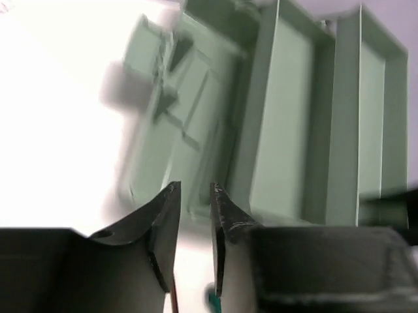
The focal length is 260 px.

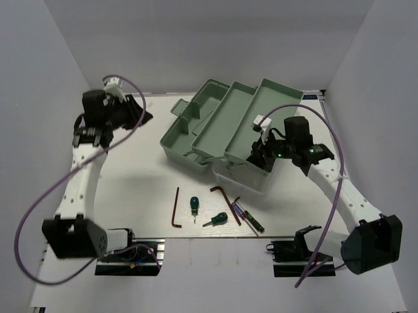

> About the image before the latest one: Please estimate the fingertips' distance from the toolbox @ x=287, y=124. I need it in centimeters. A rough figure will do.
Distance is 31cm.
